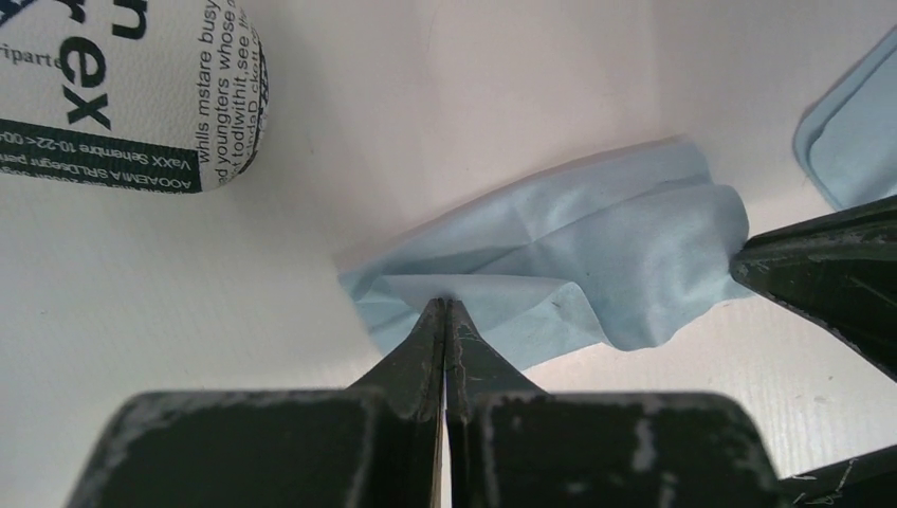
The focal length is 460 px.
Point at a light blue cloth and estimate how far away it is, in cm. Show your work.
Position in the image: (581, 259)
Edges: (364, 320), (745, 219)
Size in the image = sqrt((745 - 364)^2 + (320 - 219)^2) = 394 px
Real size: about 13.1 cm
Distance = focal length * real size / size in the image = 460 * 13.1 / 394 = 15.3 cm
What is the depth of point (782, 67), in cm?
16.4
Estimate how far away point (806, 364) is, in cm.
19.2
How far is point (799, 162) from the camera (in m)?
0.171
